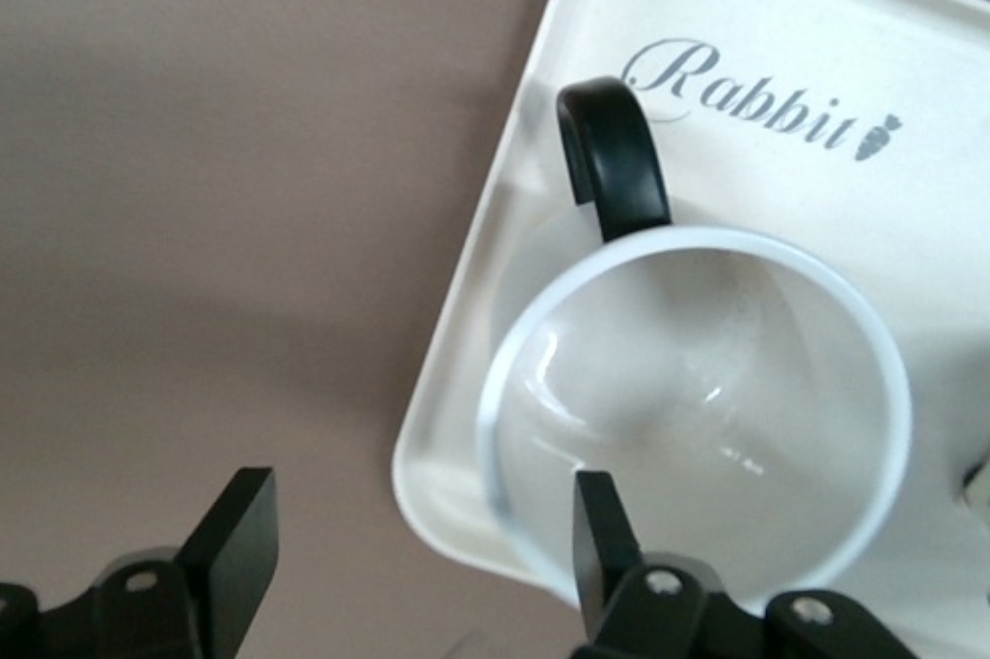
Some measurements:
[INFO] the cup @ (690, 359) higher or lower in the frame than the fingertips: higher
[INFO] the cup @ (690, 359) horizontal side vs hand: right
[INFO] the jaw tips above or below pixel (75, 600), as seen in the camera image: above
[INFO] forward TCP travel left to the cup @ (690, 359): 93mm
